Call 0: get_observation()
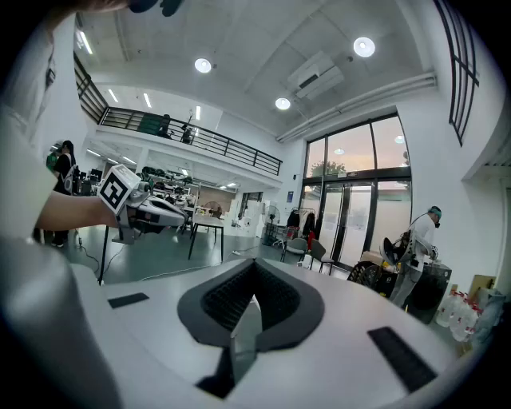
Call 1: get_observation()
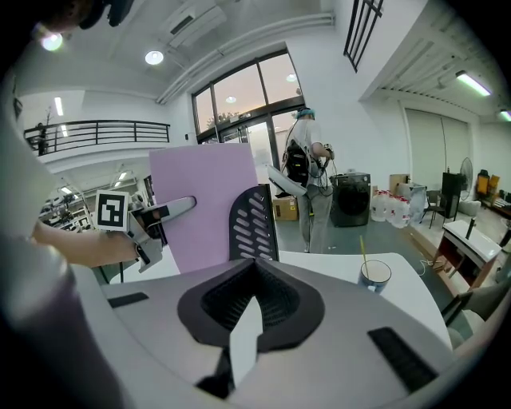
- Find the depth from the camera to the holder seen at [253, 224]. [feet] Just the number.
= 0.9
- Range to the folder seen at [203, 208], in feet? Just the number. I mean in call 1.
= 0.8
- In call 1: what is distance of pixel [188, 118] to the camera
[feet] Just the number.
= 11.4
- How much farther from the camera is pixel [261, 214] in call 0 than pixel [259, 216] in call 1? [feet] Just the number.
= 17.5
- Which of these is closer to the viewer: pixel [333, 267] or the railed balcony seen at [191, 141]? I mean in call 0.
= pixel [333, 267]
